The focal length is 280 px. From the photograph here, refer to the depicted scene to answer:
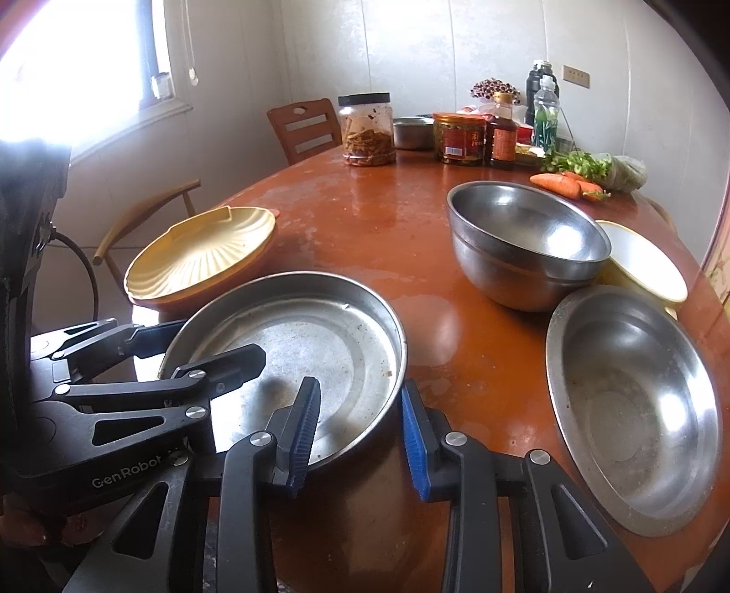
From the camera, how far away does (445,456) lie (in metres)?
0.07

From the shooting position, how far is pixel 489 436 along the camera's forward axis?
0.12 metres

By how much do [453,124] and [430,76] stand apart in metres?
0.85

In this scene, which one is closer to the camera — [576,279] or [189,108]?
[576,279]

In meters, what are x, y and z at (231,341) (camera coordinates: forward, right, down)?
(0.173, -0.086, 0.020)

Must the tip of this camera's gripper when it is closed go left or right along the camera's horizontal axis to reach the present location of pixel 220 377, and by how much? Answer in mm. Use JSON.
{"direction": "left", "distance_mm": 64}

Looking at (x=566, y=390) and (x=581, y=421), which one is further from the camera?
(x=581, y=421)

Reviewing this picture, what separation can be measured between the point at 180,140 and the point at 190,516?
1.22m

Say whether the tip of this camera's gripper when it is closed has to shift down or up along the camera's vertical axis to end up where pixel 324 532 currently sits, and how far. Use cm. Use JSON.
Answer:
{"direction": "down", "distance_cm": 5.8}

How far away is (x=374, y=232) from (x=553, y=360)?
0.684ft

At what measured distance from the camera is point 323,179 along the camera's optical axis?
1.372 ft

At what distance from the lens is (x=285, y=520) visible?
0.10 metres

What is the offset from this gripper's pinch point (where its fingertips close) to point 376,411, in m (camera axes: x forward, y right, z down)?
(-0.002, 0.007, 0.010)

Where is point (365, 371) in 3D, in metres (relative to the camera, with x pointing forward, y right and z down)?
(0.149, 0.003, 0.032)

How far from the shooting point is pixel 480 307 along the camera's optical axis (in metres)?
0.18

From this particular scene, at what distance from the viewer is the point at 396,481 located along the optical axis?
0.11 metres

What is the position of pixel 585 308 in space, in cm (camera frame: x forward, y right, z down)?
(11.7, 12.3, -0.2)

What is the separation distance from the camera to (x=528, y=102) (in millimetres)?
534

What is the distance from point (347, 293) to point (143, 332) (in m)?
0.13

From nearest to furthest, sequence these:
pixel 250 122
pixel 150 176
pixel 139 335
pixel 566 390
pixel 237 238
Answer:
pixel 566 390 < pixel 139 335 < pixel 237 238 < pixel 150 176 < pixel 250 122

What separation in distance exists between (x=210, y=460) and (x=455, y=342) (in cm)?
14.2

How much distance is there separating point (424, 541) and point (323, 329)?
13.2cm

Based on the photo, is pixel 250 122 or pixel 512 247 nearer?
pixel 512 247

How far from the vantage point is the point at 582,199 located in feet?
1.09

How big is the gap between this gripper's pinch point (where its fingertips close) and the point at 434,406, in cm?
3.9

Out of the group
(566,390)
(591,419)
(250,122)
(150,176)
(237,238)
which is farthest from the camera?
(250,122)

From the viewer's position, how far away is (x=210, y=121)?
0.85 meters
